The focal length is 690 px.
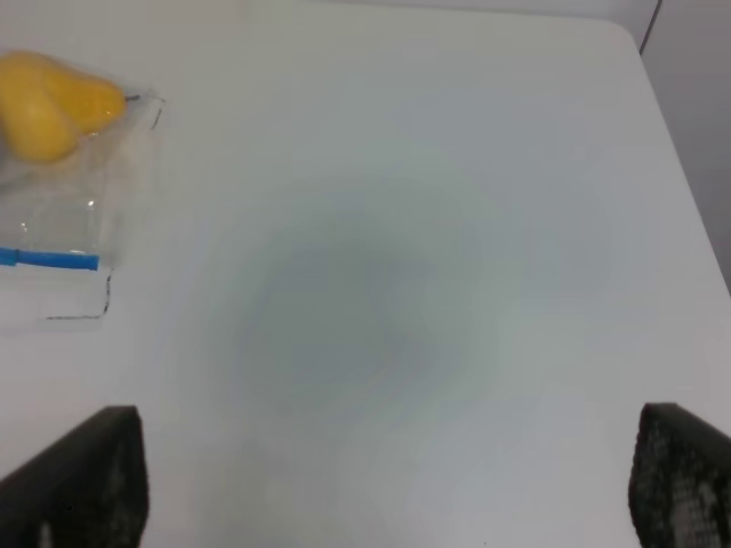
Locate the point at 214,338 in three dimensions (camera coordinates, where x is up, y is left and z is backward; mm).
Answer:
(-40, 98, -443)

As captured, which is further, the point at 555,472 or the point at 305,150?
the point at 305,150

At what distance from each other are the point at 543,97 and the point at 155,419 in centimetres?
43.0

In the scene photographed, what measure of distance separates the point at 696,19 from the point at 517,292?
0.40 meters

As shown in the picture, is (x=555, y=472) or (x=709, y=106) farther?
(x=709, y=106)

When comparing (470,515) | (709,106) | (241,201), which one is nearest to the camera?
(470,515)

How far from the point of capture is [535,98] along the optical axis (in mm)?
624

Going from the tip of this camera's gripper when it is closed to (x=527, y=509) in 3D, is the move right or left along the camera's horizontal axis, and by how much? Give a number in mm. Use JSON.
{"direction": "right", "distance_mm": 84}

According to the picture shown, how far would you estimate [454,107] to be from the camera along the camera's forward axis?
24.02 inches

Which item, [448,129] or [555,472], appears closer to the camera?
[555,472]

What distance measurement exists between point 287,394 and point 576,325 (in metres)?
0.20

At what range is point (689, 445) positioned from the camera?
103mm

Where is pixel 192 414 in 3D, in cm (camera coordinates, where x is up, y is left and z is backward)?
(-8.2, 10.3, -40.8)

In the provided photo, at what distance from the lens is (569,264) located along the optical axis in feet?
1.64

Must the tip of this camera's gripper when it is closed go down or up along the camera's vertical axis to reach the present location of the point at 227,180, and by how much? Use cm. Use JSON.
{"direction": "up", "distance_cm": 10.2}

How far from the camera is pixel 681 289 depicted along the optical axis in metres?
0.49

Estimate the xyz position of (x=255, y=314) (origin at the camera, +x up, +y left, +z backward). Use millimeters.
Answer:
(-26, 74, -457)

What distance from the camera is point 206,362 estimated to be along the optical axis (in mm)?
431

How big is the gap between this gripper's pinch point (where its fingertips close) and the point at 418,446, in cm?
29.1

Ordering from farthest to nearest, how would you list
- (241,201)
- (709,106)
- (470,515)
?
1. (709,106)
2. (241,201)
3. (470,515)

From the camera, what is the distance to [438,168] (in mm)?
558

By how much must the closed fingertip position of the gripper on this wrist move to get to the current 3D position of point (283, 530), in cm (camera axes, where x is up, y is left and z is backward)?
(-10.4, 4.7, -24.8)

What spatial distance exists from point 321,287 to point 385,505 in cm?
15.6

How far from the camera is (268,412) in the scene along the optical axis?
0.41 meters

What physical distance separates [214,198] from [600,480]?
328 mm

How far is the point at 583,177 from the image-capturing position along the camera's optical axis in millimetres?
559

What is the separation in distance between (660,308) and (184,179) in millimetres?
357
